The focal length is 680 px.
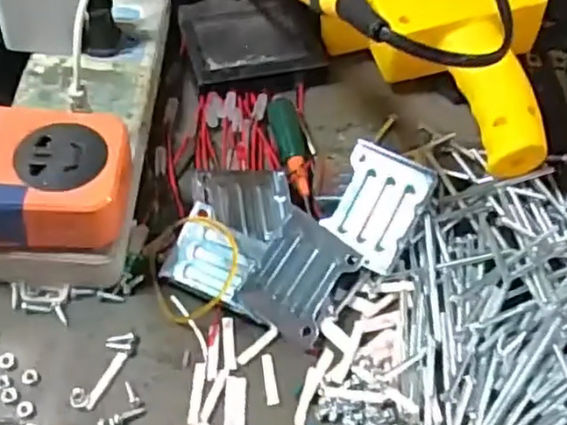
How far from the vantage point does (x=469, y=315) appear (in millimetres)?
342

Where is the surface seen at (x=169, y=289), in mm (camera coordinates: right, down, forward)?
(-58, 39, 341)

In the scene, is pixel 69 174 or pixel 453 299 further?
pixel 453 299

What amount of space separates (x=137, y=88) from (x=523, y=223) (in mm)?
227

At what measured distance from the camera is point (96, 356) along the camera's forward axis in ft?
1.037

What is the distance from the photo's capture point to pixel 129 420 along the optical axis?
0.299m

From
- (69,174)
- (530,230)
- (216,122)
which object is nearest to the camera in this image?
(69,174)

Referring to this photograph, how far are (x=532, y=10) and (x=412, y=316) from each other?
8.35 inches

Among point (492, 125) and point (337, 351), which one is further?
point (492, 125)

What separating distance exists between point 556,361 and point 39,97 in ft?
0.983

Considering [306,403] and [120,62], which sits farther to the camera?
[120,62]

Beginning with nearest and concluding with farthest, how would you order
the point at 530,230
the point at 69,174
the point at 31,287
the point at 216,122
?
the point at 69,174
the point at 31,287
the point at 530,230
the point at 216,122

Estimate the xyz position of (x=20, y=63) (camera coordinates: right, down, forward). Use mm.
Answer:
(-155, -88, 391)

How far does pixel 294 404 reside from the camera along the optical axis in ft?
1.025

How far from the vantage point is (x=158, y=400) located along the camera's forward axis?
306 mm

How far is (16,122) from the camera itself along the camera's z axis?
314 millimetres

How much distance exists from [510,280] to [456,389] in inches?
2.66

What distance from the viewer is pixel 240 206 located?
36.2 cm

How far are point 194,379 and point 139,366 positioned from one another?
0.090ft

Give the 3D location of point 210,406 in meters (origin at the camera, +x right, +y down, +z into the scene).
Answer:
(-0.033, 0.088, 0.306)

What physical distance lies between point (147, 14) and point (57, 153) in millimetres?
163

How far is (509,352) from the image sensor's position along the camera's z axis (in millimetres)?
329

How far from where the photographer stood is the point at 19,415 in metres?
0.292
